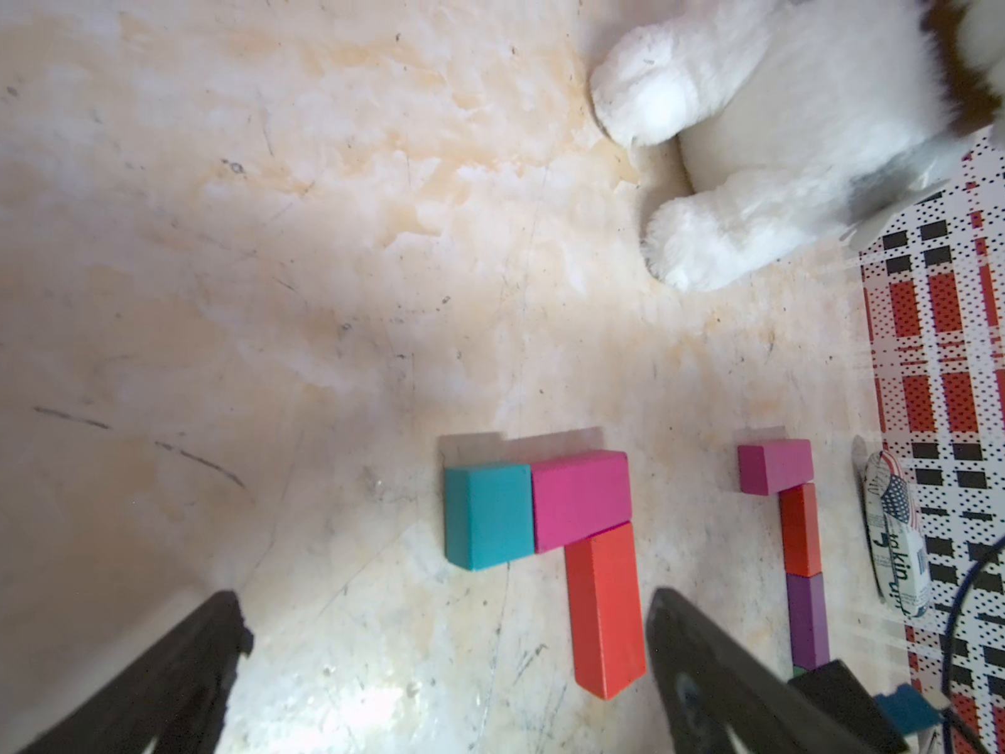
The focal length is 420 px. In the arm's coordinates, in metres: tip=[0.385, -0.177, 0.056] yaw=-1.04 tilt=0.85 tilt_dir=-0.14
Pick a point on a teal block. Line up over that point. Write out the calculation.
Teal block: at (487, 493)
Spot straight below the gripper: (361, 569)
Gap right in the picture: about 0.038 m
Gap up in the picture: about 0.021 m
Picture right, in the arm's axes = (cos(yaw), sin(yaw)) = (cos(-1.04), sin(-1.04)) = (0.506, -0.862)
Picture up, in the arm's axes = (-sin(yaw), cos(yaw)) = (0.862, 0.506)
Move = gap right * picture right + gap up * picture up = 0.038 * (0.506, -0.862) + 0.021 * (0.862, 0.506) = (0.037, -0.022) m
Goal = tip + move = (0.385, -0.177) + (0.037, -0.022) = (0.422, -0.199) m
Distance to move = sqrt(0.037^2 + (-0.022)^2) = 0.043 m
Lined up to begin with (within 0.02 m)? 0.043 >= 0.02, so no
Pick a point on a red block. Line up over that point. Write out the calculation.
Red block: at (600, 558)
Spot straight below the gripper: (361, 569)
Gap right in the picture: about 0.098 m
Gap up in the picture: about -0.007 m (measured in the arm's xy plane; from this camera angle, the point appears above the landing spot)
Picture right, in the arm's axes = (cos(yaw), sin(yaw)) = (cos(-1.04), sin(-1.04)) = (0.506, -0.862)
Picture up, in the arm's axes = (-sin(yaw), cos(yaw)) = (0.862, 0.506)
Move = gap right * picture right + gap up * picture up = 0.098 * (0.506, -0.862) + (-0.007) * (0.862, 0.506) = (0.044, -0.088) m
Goal = tip + move = (0.385, -0.177) + (0.044, -0.088) = (0.429, -0.265) m
Distance to move = sqrt(0.044^2 + (-0.088)^2) = 0.098 m
Lined up to begin with (within 0.02 m)? 0.098 >= 0.02, so no
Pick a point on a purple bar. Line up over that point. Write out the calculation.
Purple bar: at (806, 590)
Spot straight below the gripper: (361, 569)
Gap right in the picture: about 0.335 m
Gap up in the picture: about -0.060 m
Picture right, in the arm's axes = (cos(yaw), sin(yaw)) = (cos(-1.04), sin(-1.04)) = (0.506, -0.862)
Picture up, in the arm's axes = (-sin(yaw), cos(yaw)) = (0.862, 0.506)
Move = gap right * picture right + gap up * picture up = 0.335 * (0.506, -0.862) + (-0.060) * (0.862, 0.506) = (0.118, -0.319) m
Goal = tip + move = (0.385, -0.177) + (0.118, -0.319) = (0.503, -0.496) m
Distance to move = sqrt(0.118^2 + (-0.319)^2) = 0.340 m
Lined up to begin with (within 0.02 m)? 0.340 >= 0.02, so no
